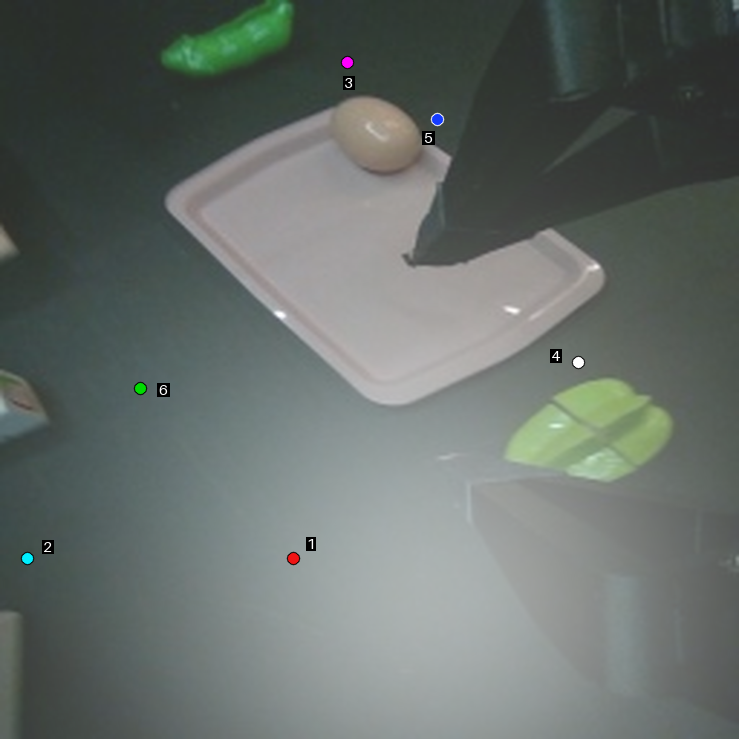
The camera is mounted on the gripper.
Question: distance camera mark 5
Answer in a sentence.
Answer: The camera sees mark 5 at a depth of 38.5 cm.

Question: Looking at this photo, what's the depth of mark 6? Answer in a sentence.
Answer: Relative to the camera, mark 6 sits at a depth of 33.7 cm.

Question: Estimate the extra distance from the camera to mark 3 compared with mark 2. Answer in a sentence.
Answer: Depth-wise, mark 3 exceeds mark 2 by 9.6 cm.

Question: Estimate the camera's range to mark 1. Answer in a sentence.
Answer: In this image, the depth of mark 1 is roughly 30.0 cm.

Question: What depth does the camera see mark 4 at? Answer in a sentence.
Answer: The z-distance from the camera to mark 4 is 32.2 cm.

